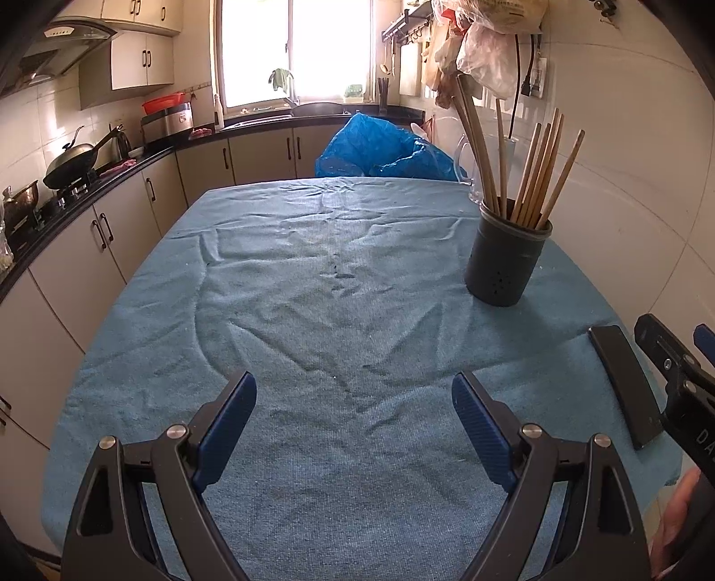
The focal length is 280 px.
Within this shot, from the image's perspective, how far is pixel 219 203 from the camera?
490 mm

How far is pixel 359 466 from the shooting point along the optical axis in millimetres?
159

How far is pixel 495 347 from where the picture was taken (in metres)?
0.235

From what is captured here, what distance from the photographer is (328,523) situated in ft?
0.419

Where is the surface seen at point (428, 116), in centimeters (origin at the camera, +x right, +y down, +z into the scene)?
(38.8, -95.9, 117.1)

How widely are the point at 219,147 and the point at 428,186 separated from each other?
1.292 metres

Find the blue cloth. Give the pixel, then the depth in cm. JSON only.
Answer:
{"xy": [313, 291], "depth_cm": 29.3}

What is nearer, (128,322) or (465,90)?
(465,90)

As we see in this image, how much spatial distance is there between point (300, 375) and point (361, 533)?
0.132m

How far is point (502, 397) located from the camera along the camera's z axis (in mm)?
195

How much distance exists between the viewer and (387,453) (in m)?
0.166

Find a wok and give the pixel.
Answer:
(72, 163)

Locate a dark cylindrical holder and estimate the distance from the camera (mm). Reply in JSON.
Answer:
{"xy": [506, 260], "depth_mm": 242}

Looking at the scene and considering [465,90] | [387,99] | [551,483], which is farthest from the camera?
[387,99]

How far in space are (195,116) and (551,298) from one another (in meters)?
2.285

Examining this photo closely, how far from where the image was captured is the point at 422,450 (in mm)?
167

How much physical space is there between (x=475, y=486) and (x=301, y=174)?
5.159 feet

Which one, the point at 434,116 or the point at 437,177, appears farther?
the point at 434,116

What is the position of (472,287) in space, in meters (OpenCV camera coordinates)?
(0.133, -0.014, 0.291)

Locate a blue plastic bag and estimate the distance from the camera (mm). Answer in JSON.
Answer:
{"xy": [384, 150], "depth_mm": 789}

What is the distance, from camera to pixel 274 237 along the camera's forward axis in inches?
14.91
